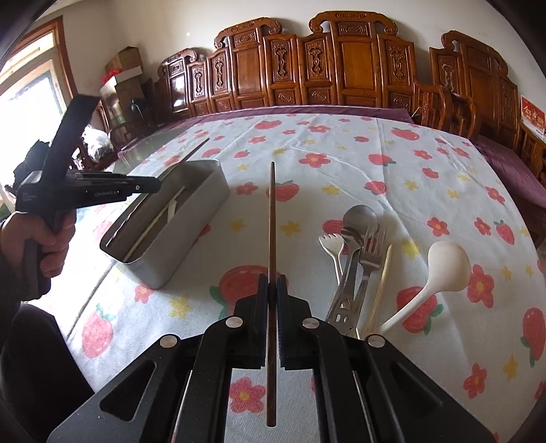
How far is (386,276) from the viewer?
0.186m

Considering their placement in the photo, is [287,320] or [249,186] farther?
[249,186]

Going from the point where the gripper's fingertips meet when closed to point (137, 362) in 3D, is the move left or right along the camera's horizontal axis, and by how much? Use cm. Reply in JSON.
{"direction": "left", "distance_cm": 4.9}

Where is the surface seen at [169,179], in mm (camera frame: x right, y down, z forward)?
(-185, -91, 340)

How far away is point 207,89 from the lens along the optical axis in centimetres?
129.0

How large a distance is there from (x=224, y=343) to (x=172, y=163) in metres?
0.541

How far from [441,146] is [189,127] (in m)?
0.877

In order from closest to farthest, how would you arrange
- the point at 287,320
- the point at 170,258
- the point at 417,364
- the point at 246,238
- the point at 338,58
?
the point at 287,320
the point at 417,364
the point at 170,258
the point at 246,238
the point at 338,58

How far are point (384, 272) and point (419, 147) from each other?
0.356m

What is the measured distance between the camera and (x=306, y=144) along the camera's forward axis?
0.418 meters

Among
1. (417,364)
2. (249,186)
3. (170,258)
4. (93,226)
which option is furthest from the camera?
(93,226)

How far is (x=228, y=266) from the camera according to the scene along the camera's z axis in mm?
232

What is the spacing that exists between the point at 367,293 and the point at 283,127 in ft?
1.585

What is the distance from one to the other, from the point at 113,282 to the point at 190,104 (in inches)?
66.22

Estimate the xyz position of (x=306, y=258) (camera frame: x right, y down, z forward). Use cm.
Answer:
(3.7, 3.0, 22.2)

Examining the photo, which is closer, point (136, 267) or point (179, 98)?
point (136, 267)

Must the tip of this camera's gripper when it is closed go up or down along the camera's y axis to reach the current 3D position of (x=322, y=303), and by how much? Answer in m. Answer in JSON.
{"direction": "down", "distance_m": 0.032}

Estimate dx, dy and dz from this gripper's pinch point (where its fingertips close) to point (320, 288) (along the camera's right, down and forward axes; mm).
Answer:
(46, 20, 65)

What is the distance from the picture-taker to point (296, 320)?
85mm

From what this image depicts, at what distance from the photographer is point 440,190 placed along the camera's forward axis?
256 mm

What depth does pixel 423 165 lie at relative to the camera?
30.9 cm

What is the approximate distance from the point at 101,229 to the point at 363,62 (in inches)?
53.97

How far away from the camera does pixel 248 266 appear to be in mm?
227

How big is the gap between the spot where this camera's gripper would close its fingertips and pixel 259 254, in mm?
109

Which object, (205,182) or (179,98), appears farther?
(179,98)

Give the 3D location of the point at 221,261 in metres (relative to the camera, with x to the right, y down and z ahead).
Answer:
(-0.058, 0.037, 0.238)

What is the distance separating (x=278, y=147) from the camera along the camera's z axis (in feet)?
1.401
